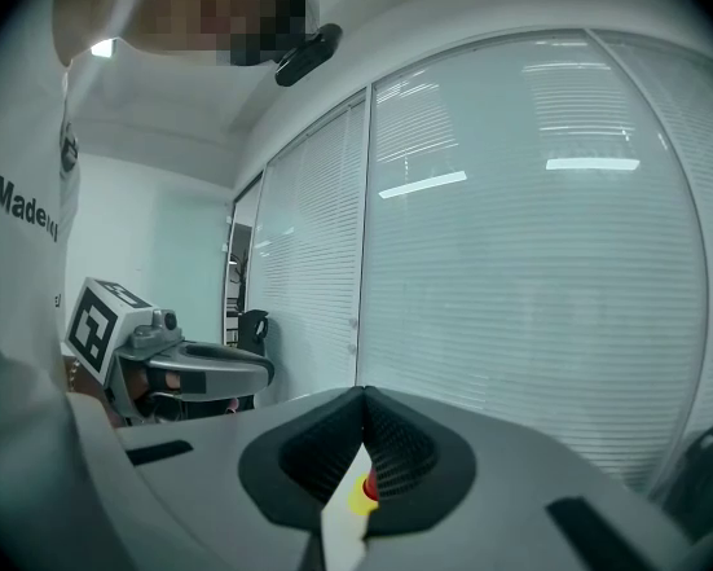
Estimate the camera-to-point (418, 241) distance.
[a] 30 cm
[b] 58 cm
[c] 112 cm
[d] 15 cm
b
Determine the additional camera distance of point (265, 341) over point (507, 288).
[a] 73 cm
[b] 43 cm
a
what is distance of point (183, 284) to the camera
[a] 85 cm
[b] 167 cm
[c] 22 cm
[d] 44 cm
b
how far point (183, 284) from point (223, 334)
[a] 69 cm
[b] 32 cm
a
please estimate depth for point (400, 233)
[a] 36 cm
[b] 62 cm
b
